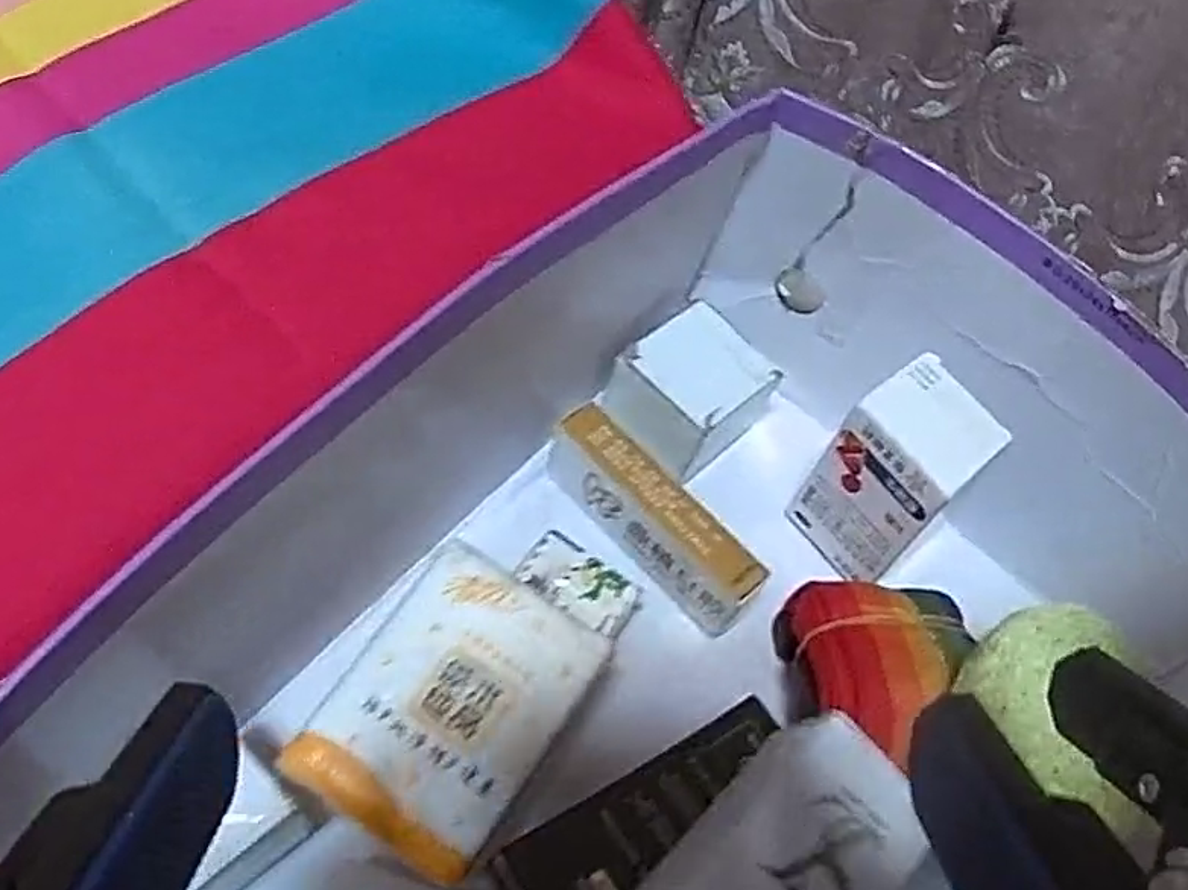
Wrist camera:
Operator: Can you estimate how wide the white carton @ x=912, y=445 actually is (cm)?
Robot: I'd put it at 4.0 centimeters.
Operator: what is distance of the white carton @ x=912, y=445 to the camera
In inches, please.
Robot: Maybe 10.5 inches.
